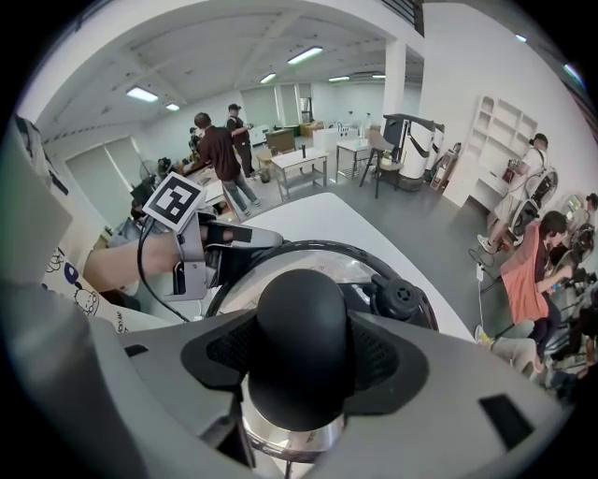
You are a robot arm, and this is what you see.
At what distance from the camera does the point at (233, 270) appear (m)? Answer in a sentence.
Measured from the camera, the point at (233, 270) is 0.19 m away.
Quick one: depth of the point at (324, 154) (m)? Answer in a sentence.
Relative to the camera, the point at (324, 154) sits at a depth of 1.80 m.
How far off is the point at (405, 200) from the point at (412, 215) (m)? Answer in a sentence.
The direct distance between the point at (412, 215) and the point at (405, 200) works out to 0.32 m.
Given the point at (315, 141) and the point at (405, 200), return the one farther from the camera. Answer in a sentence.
Seen from the camera, of the point at (315, 141) and the point at (405, 200) the further one is the point at (315, 141).
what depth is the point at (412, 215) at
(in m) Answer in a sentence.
Along the camera's viewing axis, the point at (412, 215) is 1.58 m out.
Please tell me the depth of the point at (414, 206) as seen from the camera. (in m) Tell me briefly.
The depth of the point at (414, 206) is 1.69 m.
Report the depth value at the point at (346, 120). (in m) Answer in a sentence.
From where the picture was taken, the point at (346, 120) is about 5.85 m away.
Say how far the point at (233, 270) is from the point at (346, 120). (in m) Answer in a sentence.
The direct distance between the point at (233, 270) and the point at (346, 120) works out to 8.82 m.
